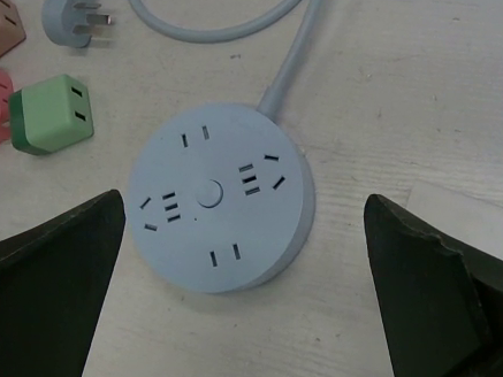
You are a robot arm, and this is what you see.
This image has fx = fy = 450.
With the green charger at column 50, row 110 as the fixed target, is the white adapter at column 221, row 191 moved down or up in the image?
up
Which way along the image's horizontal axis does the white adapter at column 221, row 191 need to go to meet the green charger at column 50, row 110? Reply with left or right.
left
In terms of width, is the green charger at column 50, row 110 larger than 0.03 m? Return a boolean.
true
